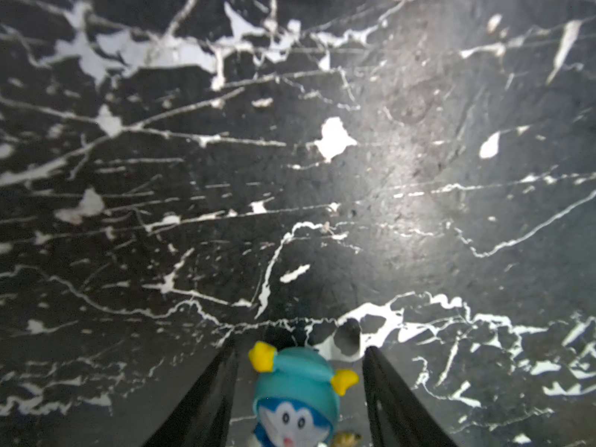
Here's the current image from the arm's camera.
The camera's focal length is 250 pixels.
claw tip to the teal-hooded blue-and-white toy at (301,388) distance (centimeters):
2
